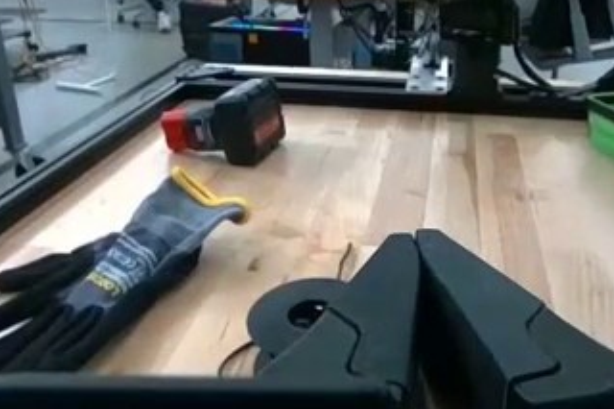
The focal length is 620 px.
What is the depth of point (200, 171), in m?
0.579
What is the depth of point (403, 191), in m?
0.546
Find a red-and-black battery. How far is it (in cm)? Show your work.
Pixel: (236, 125)
Opposite edges: (176, 151), (280, 111)
Size in pixels = √((280 − 176)² + (151 − 111)²) = 111 px
True size ≈ 10.9 cm
Distance from the camera = focal length × true size / size in pixels = 620 × 10.9 / 111 = 60.9 cm
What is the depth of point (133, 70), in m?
3.773
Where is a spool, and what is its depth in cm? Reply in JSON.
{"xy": [288, 308], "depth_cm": 33.2}
